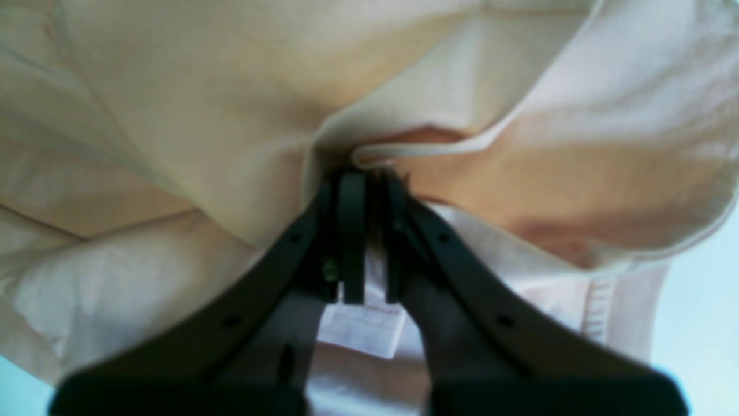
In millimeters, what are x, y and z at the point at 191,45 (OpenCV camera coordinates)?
(-71, -64, 125)

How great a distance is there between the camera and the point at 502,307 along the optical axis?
0.197ft

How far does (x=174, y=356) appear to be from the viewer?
49mm

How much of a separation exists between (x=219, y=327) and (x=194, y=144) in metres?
0.104

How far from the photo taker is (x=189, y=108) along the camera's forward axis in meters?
0.132

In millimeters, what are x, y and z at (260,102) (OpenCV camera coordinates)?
(-45, -44, 130)

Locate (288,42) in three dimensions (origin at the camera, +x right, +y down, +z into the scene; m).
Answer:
(-0.032, -0.064, 0.122)

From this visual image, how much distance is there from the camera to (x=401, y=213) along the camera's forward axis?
9.2cm

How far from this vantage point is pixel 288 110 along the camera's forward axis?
130mm

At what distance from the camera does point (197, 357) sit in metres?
0.048

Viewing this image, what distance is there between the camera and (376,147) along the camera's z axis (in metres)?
0.124

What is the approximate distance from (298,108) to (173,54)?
53 mm

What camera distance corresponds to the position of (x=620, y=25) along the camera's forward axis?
11.6cm

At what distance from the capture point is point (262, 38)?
123 millimetres
